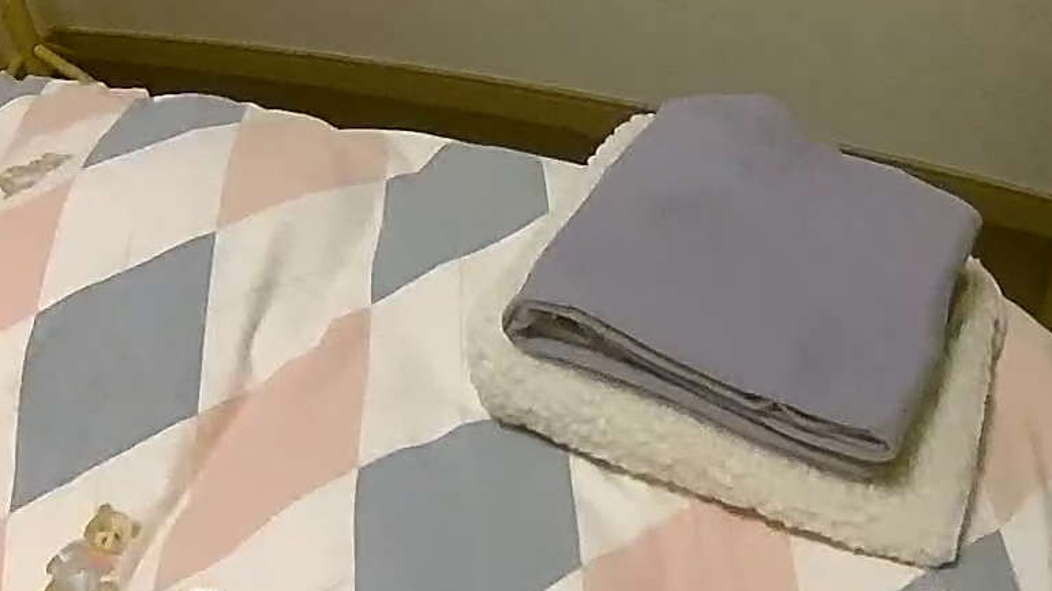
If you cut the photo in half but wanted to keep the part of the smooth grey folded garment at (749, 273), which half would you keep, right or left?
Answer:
right
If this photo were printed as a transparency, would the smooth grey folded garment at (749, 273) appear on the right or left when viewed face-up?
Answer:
right
